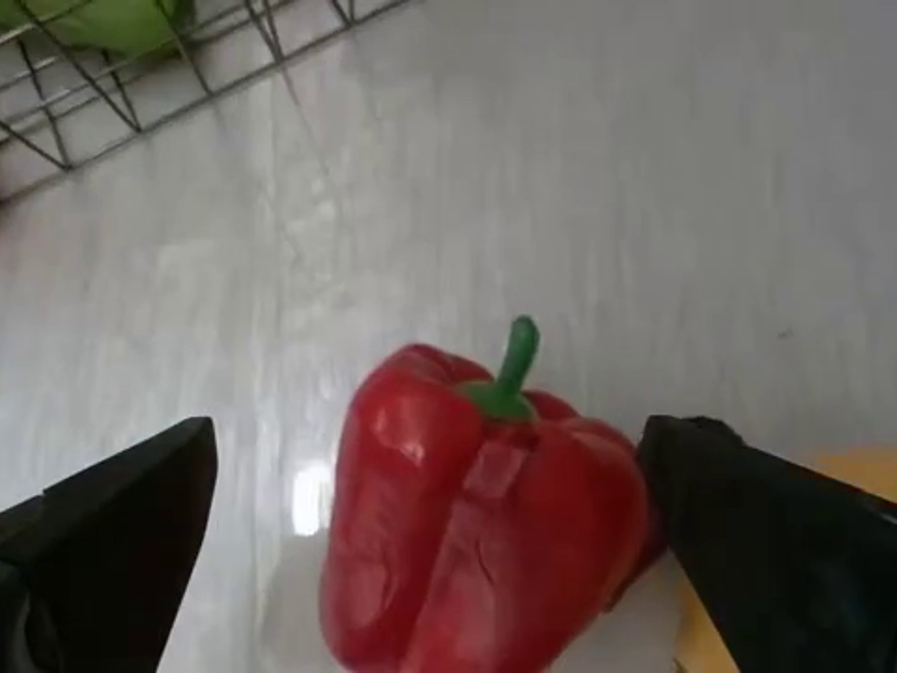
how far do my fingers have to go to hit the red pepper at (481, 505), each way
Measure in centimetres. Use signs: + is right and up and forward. (1.0, -1.1, -0.1)
